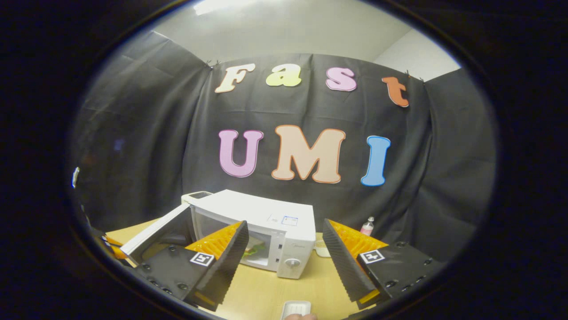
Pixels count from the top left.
pixel (264, 114) or pixel (190, 219) nearer to camera
Answer: Pixel (190, 219).
If I'm looking through this camera, how far away is pixel (380, 95)?
Answer: 0.612 meters.
From the camera, how far is pixel (226, 244)?
Answer: 0.090 meters.
i need the depth for pixel (309, 180)
Answer: 0.718 meters.
How far is pixel (333, 198) from me, looking through this camera?
Answer: 0.697 meters.
Determine whether pixel (339, 191) is positioned at a distance of less than 1 meter from the camera. True or false?
Answer: True.
